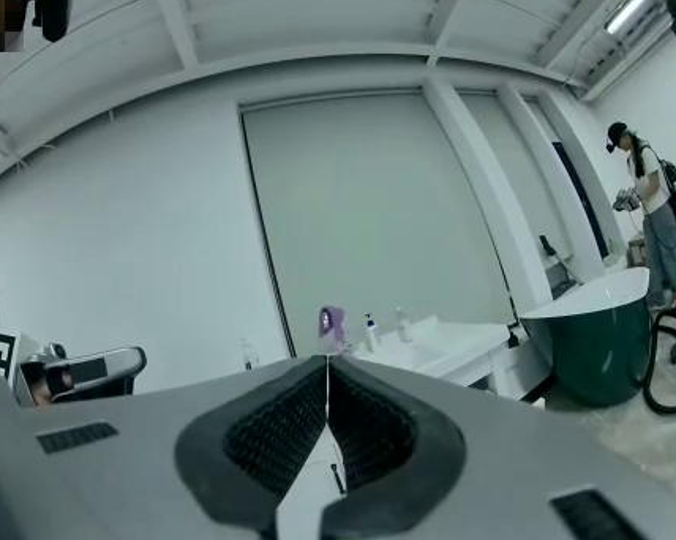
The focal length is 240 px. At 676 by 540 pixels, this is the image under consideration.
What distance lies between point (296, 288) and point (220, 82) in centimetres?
152.2

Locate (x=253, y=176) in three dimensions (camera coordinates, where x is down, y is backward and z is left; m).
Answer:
(-0.585, -1.366, 0.534)

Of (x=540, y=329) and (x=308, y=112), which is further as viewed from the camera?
(x=308, y=112)

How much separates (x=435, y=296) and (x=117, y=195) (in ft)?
6.728

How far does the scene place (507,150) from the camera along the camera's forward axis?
1.729m

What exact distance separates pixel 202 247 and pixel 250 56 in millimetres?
1272

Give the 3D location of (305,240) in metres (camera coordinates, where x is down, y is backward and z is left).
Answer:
(-0.168, -1.358, 0.188)

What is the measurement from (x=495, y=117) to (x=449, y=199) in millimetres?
1226

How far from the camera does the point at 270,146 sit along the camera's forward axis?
4.625 ft

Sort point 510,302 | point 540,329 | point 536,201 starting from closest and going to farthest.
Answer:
point 540,329 < point 510,302 < point 536,201

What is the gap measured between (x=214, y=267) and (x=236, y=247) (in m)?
0.150

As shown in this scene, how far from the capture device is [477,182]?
59.90 inches

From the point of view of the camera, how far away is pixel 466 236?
1522mm

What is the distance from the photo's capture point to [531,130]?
1666 mm

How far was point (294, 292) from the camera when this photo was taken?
1.309 meters

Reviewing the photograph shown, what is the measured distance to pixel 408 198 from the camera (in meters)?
1.495

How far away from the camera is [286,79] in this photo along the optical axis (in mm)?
1314

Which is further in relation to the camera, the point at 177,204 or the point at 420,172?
the point at 420,172

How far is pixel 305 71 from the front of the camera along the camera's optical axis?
4.407 ft

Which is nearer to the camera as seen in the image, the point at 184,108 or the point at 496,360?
the point at 496,360

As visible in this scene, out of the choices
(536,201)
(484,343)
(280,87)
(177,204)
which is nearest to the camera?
(484,343)

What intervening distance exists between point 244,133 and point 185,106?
0.457 m

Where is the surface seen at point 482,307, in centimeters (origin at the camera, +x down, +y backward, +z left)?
(26.5, -146.7, -96.4)
